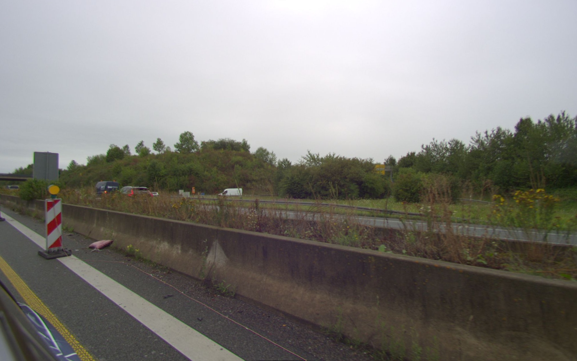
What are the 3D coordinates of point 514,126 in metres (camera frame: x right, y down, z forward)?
(37.61, -8.35, 48.84)

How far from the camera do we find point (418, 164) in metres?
74.5

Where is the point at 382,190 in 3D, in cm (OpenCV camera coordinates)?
(1384, 152, 4201)

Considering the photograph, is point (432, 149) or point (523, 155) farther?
point (432, 149)

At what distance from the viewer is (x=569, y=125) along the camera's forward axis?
3965 centimetres

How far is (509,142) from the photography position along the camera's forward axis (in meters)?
47.9

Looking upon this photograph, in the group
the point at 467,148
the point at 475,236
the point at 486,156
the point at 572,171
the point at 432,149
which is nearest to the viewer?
the point at 475,236

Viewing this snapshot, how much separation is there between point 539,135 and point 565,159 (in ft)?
21.2

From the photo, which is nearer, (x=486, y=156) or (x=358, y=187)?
(x=358, y=187)

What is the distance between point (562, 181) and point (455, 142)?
2647cm

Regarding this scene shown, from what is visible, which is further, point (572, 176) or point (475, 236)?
point (572, 176)

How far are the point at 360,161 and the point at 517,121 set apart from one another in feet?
84.7

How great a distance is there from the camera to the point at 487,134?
2070 inches

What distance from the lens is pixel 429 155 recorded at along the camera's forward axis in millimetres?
72232

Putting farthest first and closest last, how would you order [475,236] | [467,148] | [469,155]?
1. [467,148]
2. [469,155]
3. [475,236]

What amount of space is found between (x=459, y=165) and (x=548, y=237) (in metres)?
61.1

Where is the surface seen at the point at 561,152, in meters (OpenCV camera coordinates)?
(36.16, -3.36, 39.12)

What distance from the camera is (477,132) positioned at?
177 feet

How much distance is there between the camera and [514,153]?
148 feet

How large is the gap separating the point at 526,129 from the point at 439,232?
43280 millimetres

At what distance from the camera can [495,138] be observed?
51.0 meters

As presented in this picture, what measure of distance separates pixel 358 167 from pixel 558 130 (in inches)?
1053

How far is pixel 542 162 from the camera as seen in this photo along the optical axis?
1700 inches
